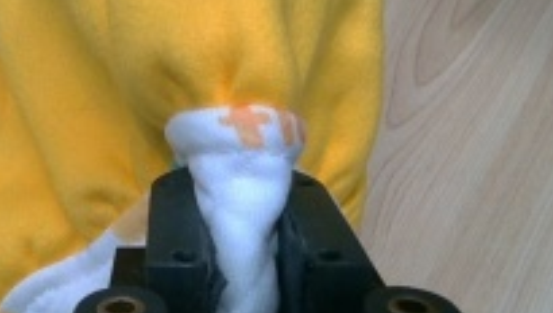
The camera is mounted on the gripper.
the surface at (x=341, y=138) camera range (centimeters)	14
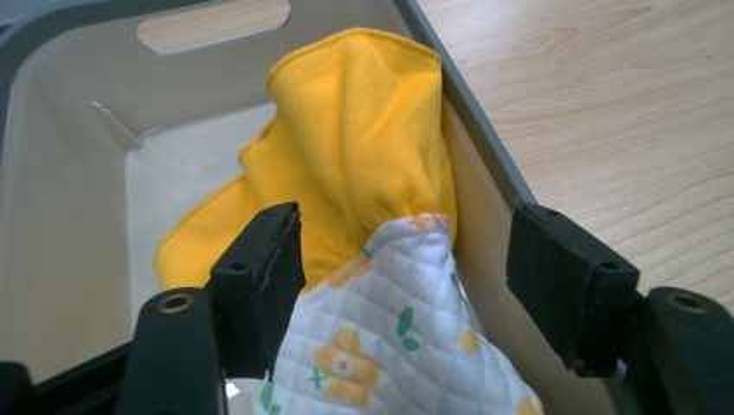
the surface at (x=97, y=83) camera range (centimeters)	21
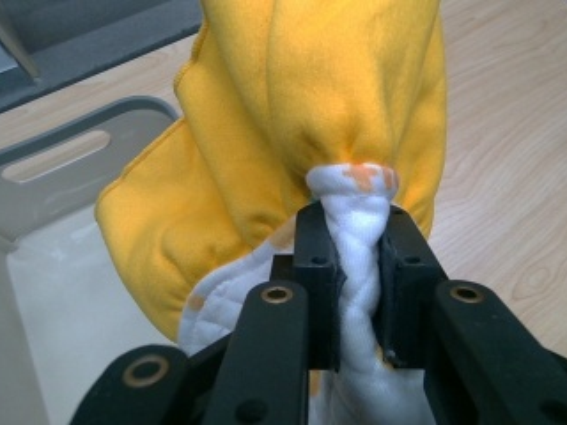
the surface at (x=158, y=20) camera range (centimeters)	171
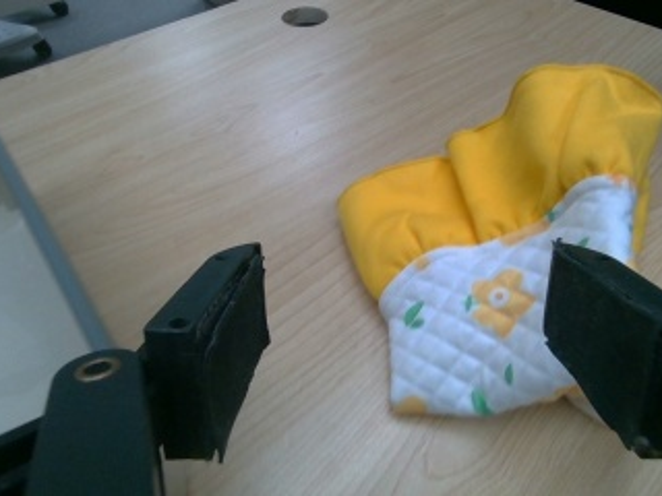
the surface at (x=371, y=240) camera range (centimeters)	24
